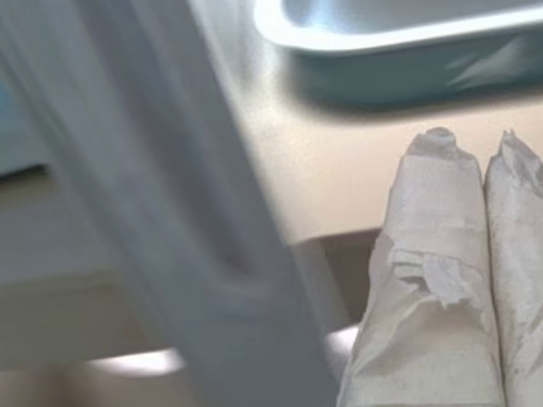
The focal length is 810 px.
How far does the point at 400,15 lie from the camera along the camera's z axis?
717 millimetres

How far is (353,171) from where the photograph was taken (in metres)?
0.569

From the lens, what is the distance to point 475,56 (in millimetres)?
570

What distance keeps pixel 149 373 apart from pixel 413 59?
17.32 inches

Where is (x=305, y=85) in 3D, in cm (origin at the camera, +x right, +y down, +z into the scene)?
(2.8, -9.0, 63.8)

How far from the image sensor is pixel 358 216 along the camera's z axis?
0.531 m

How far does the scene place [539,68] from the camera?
0.566 m

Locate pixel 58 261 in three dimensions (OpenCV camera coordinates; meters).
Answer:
(-0.142, 0.041, 0.593)

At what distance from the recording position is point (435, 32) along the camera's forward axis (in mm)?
568

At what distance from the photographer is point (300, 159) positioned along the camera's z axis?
0.597 m

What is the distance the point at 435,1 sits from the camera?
0.714m

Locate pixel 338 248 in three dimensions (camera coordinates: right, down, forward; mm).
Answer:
(44, 30, 533)

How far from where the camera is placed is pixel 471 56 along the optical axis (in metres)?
0.571
